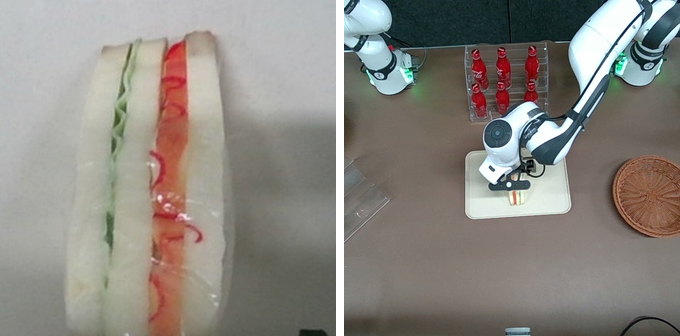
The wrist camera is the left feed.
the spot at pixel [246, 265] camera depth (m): 0.233
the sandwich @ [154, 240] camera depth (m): 0.152
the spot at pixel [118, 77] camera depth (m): 0.195
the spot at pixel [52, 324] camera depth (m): 0.252
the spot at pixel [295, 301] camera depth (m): 0.235
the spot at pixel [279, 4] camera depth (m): 0.206
